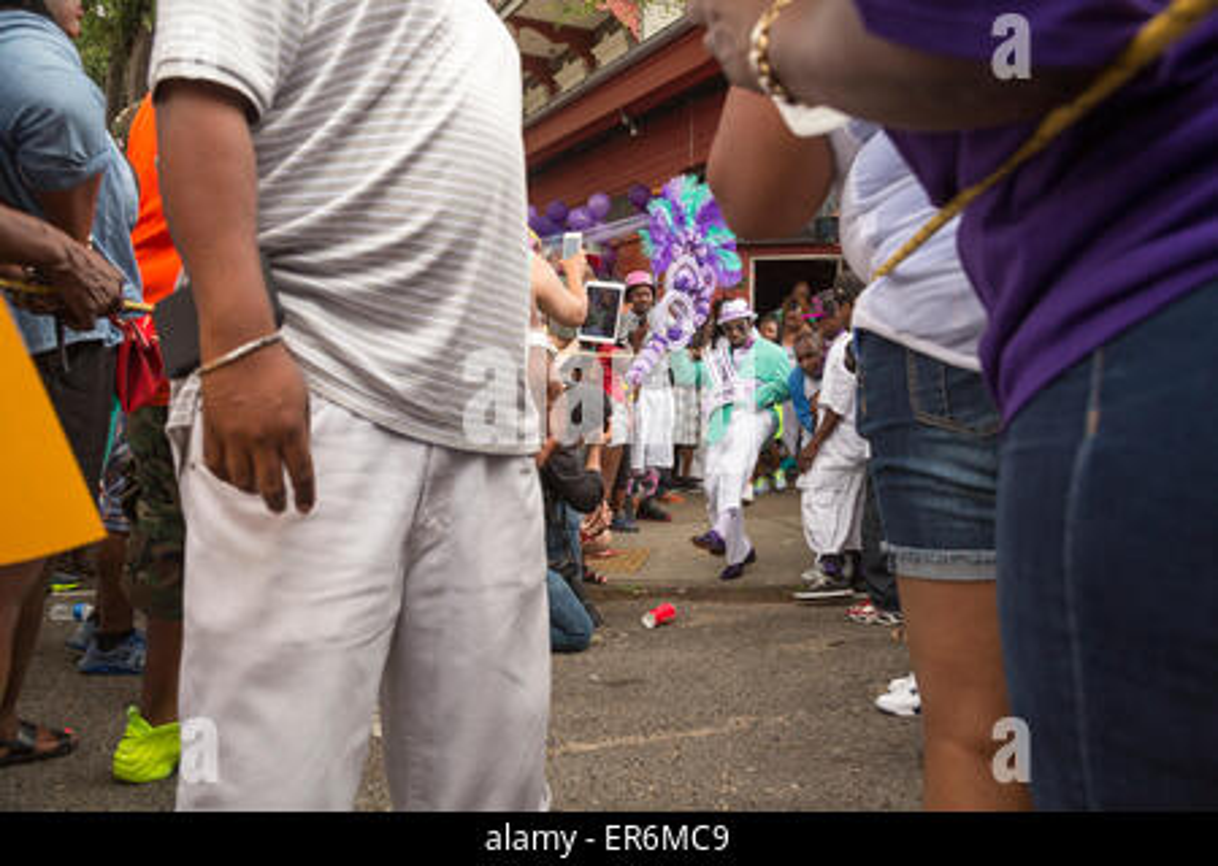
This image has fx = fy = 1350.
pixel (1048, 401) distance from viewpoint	1.09 m.
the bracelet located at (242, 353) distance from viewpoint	1.43 m.
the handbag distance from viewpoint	2.68 m.
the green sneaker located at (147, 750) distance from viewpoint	2.75 m.
